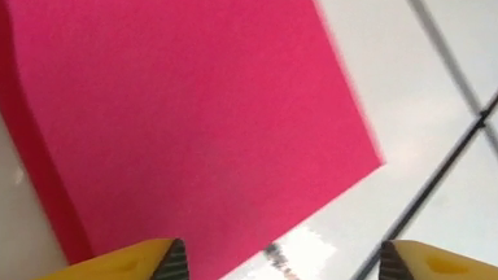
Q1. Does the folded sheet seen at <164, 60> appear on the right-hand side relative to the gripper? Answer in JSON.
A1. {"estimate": false}

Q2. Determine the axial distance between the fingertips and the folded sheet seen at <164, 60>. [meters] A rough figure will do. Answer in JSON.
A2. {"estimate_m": 0.05}

